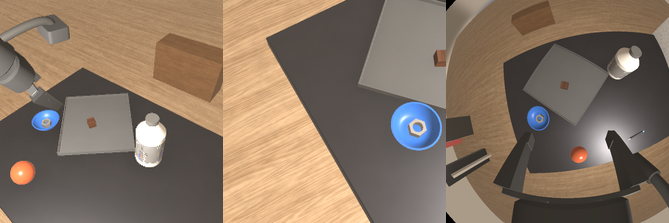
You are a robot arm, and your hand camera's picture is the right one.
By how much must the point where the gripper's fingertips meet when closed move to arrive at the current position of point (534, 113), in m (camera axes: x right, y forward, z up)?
(-0.097, 0.230, 0.023)

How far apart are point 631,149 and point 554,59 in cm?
44.6

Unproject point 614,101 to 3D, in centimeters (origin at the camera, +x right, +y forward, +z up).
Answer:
(18.9, 29.3, 3.6)

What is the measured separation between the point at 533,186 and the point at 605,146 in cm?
163.4

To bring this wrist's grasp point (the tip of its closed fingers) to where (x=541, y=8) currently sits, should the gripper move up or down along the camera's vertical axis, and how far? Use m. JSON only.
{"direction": "up", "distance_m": 1.314}

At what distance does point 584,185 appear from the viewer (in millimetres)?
1149

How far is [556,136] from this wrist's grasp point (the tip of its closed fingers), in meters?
0.232

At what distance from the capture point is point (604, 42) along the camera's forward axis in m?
0.283

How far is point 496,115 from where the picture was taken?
4.481 feet

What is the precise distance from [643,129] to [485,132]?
2.057 m

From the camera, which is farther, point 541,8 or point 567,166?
point 541,8

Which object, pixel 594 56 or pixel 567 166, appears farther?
pixel 567 166

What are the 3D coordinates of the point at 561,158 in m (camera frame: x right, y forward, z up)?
(0.009, 0.344, -0.174)

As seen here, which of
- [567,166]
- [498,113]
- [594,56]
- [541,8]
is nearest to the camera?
[594,56]

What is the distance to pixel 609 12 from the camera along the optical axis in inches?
35.01

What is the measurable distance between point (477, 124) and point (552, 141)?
1.943 meters

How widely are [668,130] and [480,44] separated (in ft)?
10.263

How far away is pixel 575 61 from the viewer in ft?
1.015

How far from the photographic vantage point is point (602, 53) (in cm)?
29.0

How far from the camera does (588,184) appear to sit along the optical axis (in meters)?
1.133

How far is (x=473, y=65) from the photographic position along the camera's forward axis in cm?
150.8

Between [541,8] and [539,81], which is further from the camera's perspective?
[541,8]

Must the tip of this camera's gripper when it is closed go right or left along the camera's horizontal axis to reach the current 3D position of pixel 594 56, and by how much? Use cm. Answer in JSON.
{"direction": "right", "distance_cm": 11.0}

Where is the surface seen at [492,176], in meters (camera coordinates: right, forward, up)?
(-1.495, 1.563, -1.404)

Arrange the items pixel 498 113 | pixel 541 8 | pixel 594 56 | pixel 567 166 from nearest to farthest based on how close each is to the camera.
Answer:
1. pixel 594 56
2. pixel 567 166
3. pixel 541 8
4. pixel 498 113

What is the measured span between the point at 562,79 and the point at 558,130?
6.87 inches

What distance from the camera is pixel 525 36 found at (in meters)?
1.200
